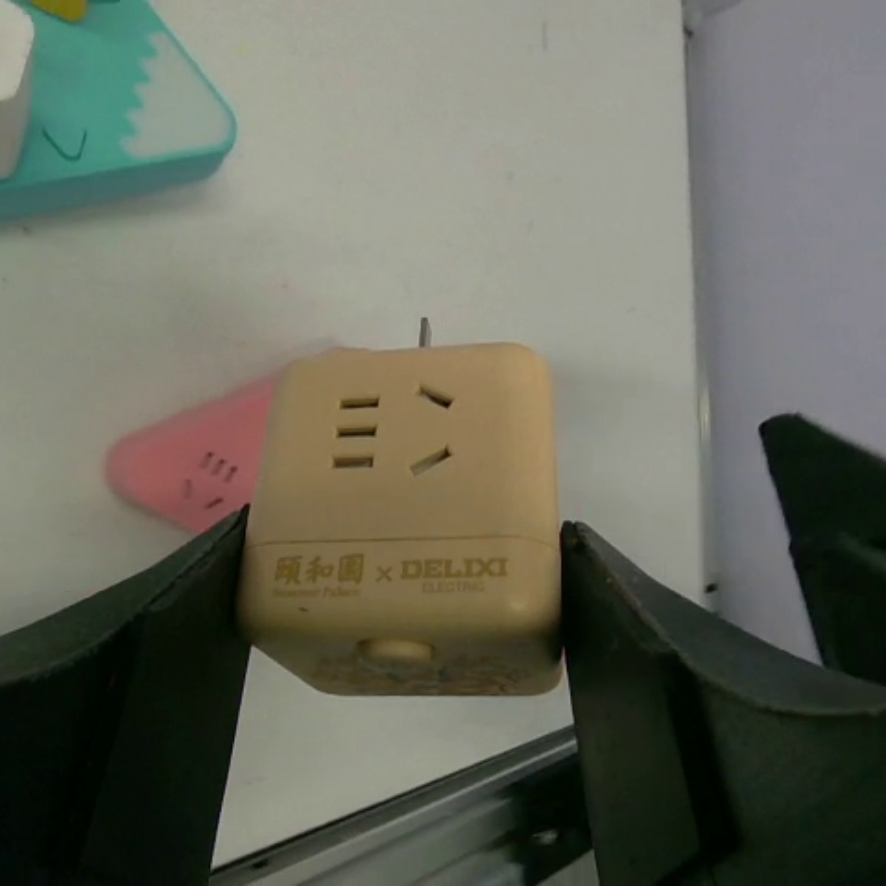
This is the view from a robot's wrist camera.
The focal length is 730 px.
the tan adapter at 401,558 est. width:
0.05 meters
